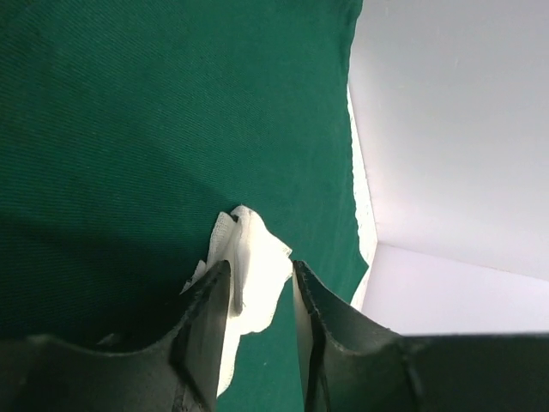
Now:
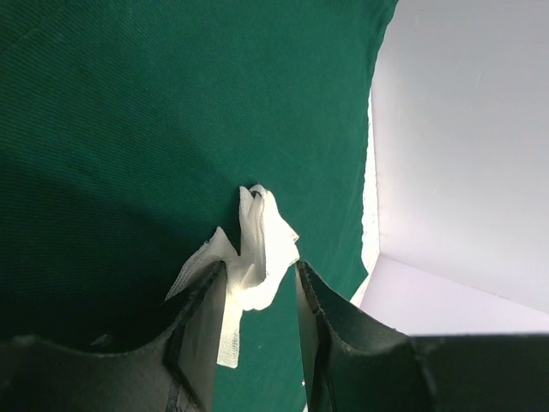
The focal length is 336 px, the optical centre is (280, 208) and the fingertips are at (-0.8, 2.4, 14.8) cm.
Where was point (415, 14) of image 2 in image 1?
[384, 5]
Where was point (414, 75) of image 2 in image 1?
[391, 65]
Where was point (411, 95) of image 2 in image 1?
[390, 86]
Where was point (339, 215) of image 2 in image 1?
[331, 215]
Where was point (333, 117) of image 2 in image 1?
[311, 120]
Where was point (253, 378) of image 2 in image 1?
[262, 396]
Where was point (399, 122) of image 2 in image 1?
[381, 113]
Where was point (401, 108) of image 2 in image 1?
[382, 99]
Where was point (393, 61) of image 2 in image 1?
[367, 54]
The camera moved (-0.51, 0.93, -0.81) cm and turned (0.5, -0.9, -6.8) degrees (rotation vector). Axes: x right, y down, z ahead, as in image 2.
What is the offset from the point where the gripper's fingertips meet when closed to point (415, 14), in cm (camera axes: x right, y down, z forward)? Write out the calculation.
Match in image 1: (384, 5)
Lens distortion: small
Corrected for the turn = (384, 5) rotated by (-0.5, 0.9, 6.8) degrees = (412, 22)
Parallax in y = 22 - 14 = 8 px, too small to triangulate
Estimated depth ~ 22.7 cm
Right of the camera ~ 9.3 cm
Down from the camera ~ -13.4 cm
From the fingertips = (right, down, depth) - fingertips = (9.3, -13.4, 22.7) - (-0.8, 2.4, 14.8) = (10.1, -15.8, 7.9) cm
If I closed now, would that point be between the fingertips? no
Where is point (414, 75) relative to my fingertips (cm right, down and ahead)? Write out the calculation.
Match in image 1: (391, 65)
Lens distortion: small
Corrected for the turn = (391, 65) rotated by (-0.5, 0.9, 6.8) degrees = (413, 82)
Parallax in y = 82 - 75 = 7 px, too small to triangulate
Estimated depth ~ 27.9 cm
Right of the camera ~ 11.3 cm
Down from the camera ~ -11.2 cm
From the fingertips = (right, down, depth) - fingertips = (11.3, -11.2, 27.9) - (-0.8, 2.4, 14.8) = (12.1, -13.6, 13.1) cm
If I closed now, would that point be between the fingertips? no
